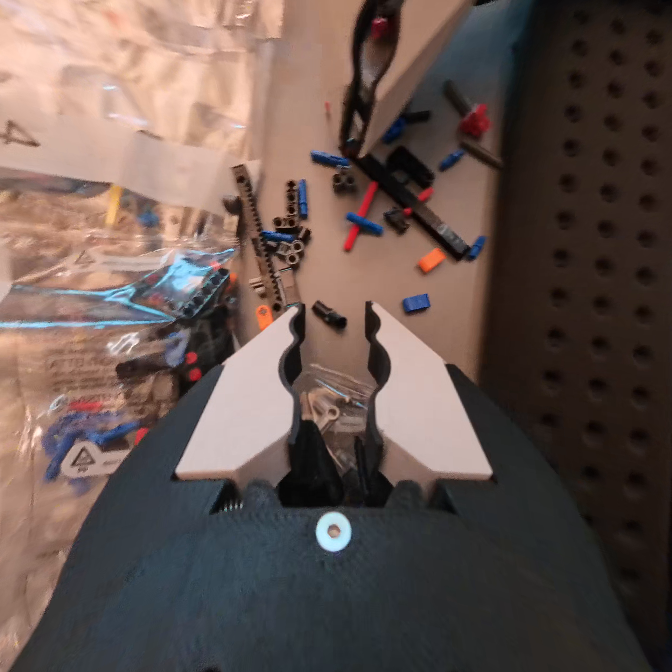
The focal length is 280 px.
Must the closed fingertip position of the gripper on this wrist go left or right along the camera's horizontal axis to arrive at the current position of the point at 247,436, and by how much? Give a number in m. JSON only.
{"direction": "left", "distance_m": 0.022}

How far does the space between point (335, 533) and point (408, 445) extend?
0.084 ft

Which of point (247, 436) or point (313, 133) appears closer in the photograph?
point (247, 436)

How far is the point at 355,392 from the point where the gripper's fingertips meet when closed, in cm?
5.1

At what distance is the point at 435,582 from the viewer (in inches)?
1.71

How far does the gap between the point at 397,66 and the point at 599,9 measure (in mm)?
168

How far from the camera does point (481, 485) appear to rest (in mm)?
60

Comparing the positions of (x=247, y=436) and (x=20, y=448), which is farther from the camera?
(x=20, y=448)

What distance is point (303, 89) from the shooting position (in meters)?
0.186

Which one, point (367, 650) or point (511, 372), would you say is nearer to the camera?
point (367, 650)

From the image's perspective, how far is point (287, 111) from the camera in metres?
0.184

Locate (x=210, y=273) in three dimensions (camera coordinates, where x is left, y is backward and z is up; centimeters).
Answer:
(6.8, -15.2, 3.4)

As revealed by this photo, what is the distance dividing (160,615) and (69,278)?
0.142 metres

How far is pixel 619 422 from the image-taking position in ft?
0.465

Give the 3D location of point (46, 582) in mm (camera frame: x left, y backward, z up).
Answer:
(110, -107, -94)

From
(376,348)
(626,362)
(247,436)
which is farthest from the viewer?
(626,362)

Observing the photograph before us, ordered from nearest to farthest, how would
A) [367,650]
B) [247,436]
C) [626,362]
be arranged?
[367,650], [247,436], [626,362]

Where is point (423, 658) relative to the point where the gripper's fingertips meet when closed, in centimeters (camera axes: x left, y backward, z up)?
(-1.1, 11.5, -5.8)

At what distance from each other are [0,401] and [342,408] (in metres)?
0.138

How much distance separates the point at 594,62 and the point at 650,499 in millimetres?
241

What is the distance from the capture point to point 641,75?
16.6 centimetres

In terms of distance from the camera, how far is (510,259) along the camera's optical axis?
15.8cm

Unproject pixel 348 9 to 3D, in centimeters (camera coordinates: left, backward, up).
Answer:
(-0.5, -10.5, 12.2)

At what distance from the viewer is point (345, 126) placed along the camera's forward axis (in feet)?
0.424

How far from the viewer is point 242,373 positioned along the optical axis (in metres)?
0.090

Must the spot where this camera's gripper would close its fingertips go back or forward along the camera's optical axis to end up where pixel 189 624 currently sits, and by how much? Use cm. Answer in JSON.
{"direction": "back", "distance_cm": 11.2}

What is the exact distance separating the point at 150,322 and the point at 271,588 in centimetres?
12.1
